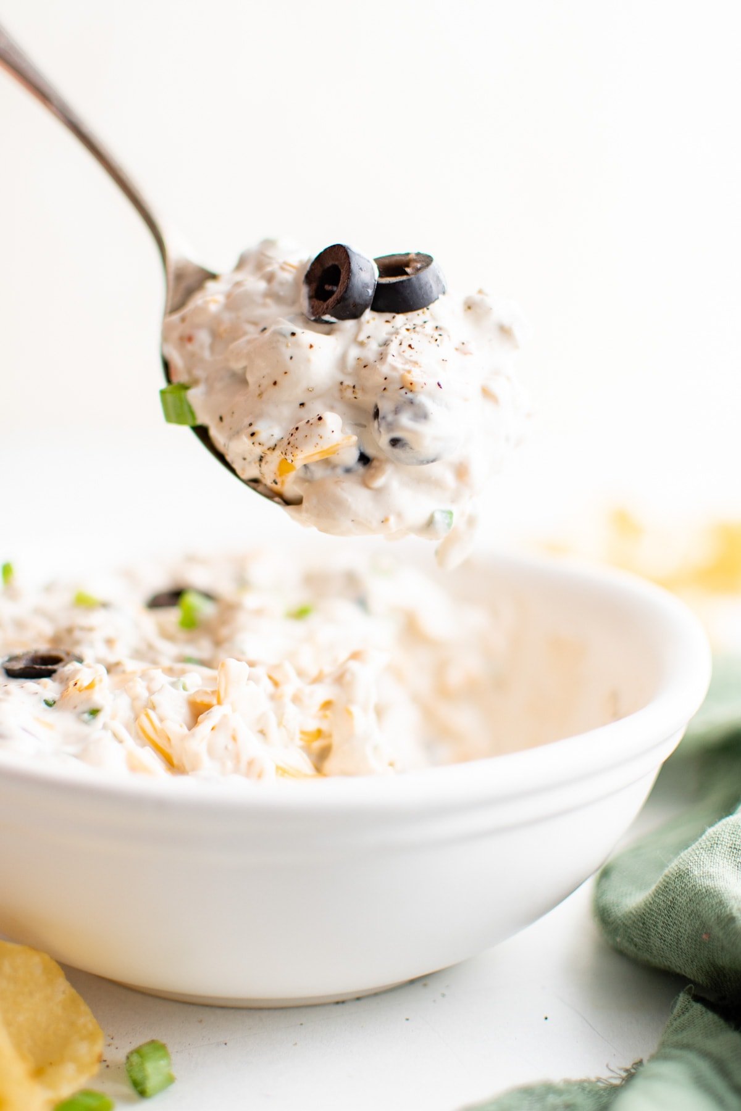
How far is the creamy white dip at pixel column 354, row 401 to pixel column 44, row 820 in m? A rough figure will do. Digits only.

0.10

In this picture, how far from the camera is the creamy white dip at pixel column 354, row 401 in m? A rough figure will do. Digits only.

0.30

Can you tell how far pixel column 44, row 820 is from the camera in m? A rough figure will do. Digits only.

0.26

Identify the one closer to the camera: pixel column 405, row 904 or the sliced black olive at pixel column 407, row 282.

pixel column 405, row 904

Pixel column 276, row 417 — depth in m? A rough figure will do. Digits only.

0.30

